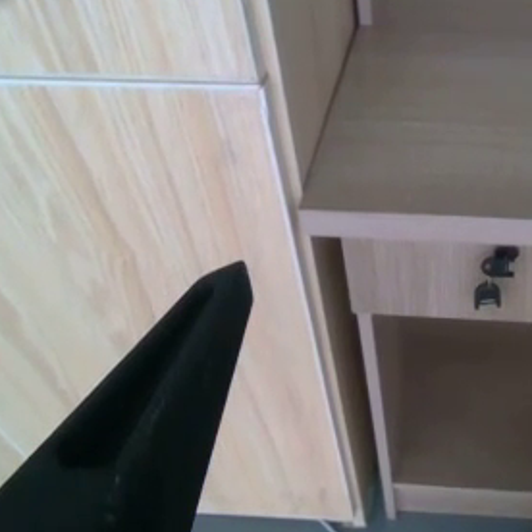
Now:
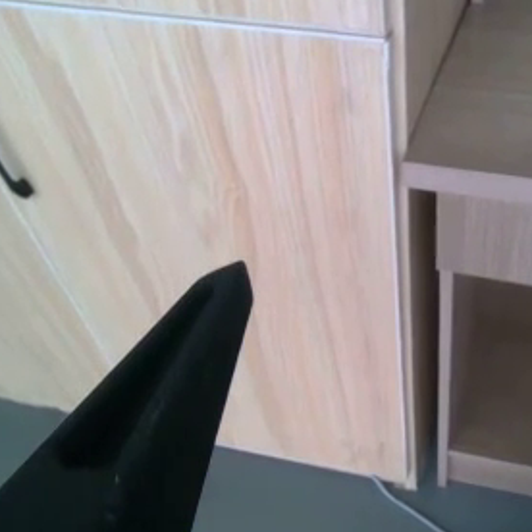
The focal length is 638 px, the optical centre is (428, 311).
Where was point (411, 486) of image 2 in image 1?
[360, 523]
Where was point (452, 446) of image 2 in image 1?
[396, 479]
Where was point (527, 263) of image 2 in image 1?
[445, 298]
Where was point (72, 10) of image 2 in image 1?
out of view
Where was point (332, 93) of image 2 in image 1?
[210, 146]
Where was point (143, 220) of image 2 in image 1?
[22, 295]
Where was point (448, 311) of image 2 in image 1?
[371, 351]
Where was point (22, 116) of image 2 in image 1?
out of view
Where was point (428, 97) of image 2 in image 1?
[322, 133]
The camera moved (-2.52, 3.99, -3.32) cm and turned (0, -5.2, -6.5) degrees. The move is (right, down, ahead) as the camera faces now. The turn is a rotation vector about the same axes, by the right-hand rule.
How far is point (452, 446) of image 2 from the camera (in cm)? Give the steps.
In image 1: (396, 479)
Lens distortion: small
Corrected for the turn = (396, 479) rotated by (0, 5.2, 6.5) degrees = (435, 477)
Disparity in y = 477 - 446 = 31 px
Pixels from centre = 477 - 311 = 166 px
Depth = (focal length · move down - pixels from centre · move ahead) / disparity = (638 · 3.99 - 166 · (-3.32)) / 31 = (2545.62 - (-551.12)) / 31 = 3096.74 / 31 = 99.9 cm
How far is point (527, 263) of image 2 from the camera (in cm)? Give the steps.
In image 1: (445, 298)
Lens distortion: small
Corrected for the turn = (445, 298) rotated by (0, 5.2, 6.5) degrees = (504, 303)
Disparity in y = 303 - 263 = 40 px
Pixels from centre = 303 - 311 = -8 px
Depth = (focal length · move down - pixels from centre · move ahead) / disparity = (638 · 3.99 - (-8) · (-3.32)) / 40 = (2545.62 - 26.56) / 40 = 2519.06 / 40 = 63.0 cm
